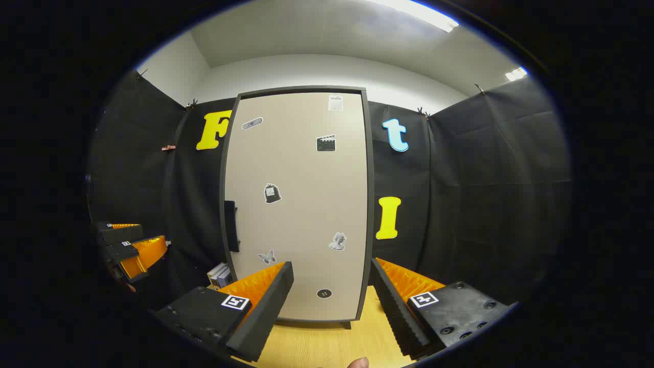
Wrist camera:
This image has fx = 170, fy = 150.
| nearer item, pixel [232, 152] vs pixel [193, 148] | Pixel [232, 152]. |
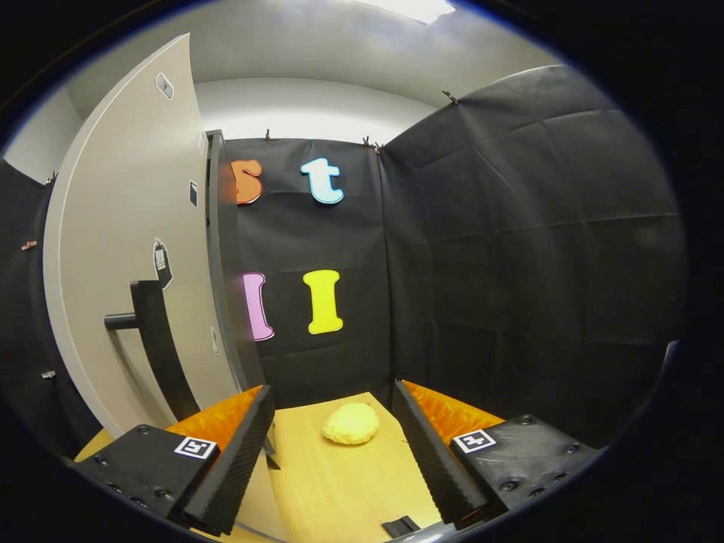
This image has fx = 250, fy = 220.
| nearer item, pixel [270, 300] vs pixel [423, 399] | Pixel [423, 399]. |
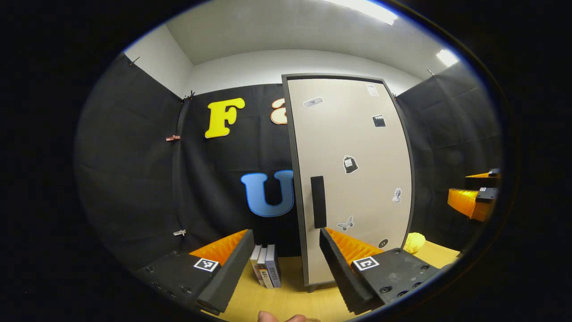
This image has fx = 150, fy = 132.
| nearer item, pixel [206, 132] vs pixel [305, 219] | Pixel [305, 219]. |
